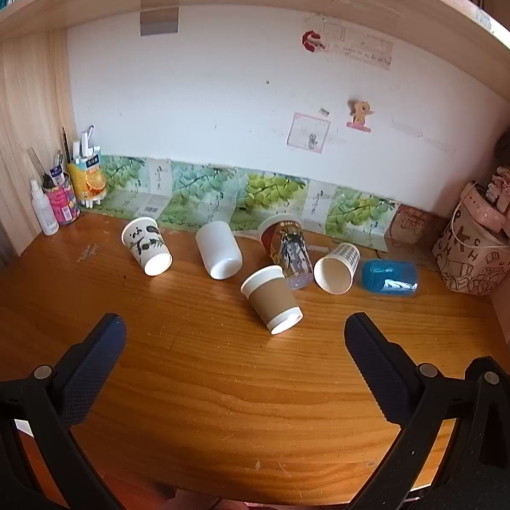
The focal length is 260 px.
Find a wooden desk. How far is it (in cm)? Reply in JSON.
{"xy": [215, 386], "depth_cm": 31.1}
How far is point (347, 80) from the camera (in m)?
0.379
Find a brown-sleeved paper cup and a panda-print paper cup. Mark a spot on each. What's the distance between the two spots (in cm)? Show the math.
Brown-sleeved paper cup: pixel (272, 298), depth ≈ 36.1 cm
Panda-print paper cup: pixel (145, 246), depth ≈ 42.1 cm
Gap across the image ≈ 21.2 cm
Depth gap = 42.1 - 36.1 = 6.0 cm
Straight-line distance = sqrt(gap across the image^2 + depth gap^2) = sqrt(21.2^2 + 6.0^2) = 22.0 cm
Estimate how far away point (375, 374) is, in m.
0.076
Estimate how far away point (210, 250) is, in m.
0.439
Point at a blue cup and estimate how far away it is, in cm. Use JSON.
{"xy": [389, 278], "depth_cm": 41.2}
